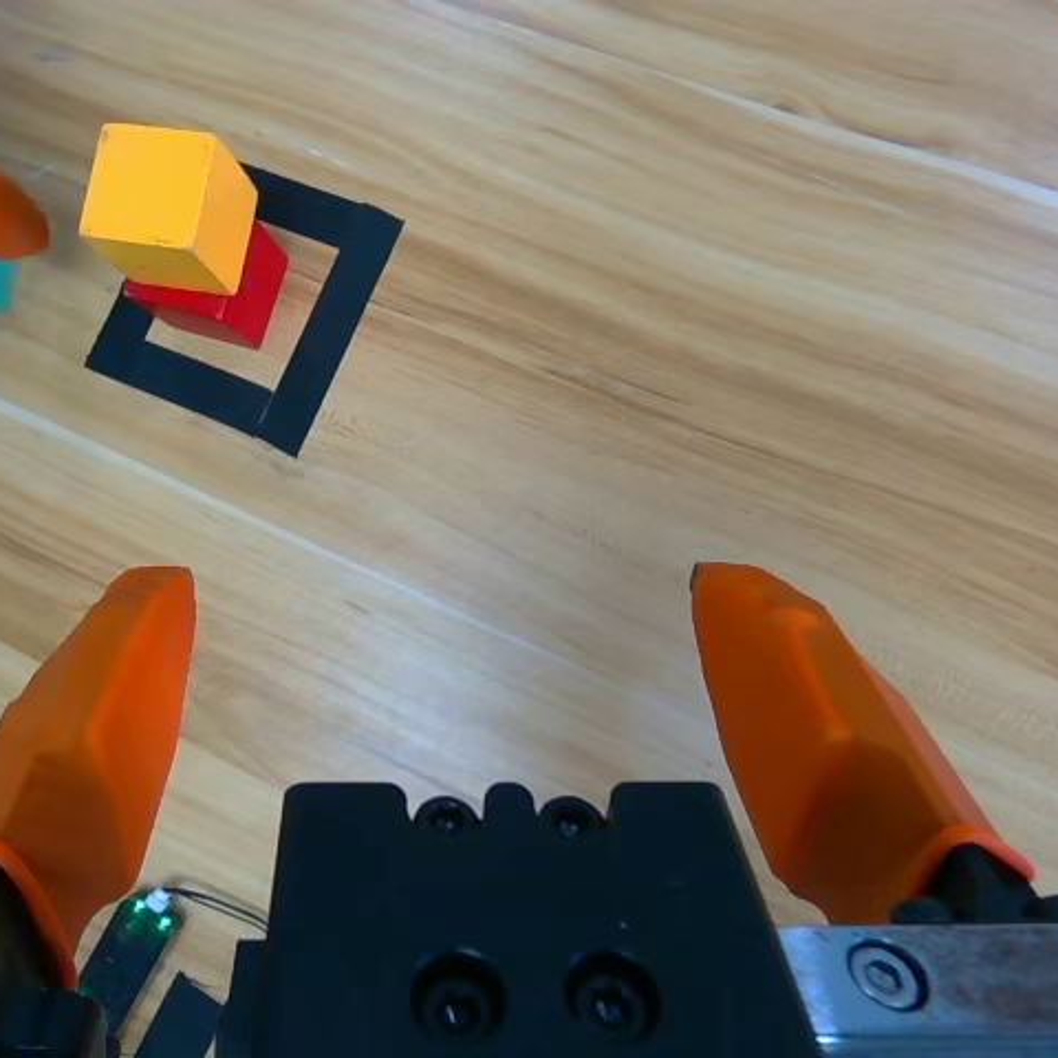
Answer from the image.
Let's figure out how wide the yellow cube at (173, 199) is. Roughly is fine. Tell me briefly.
Around 5 centimeters, I'd say.
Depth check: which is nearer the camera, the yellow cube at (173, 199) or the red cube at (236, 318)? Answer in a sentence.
The yellow cube is closer to the camera.
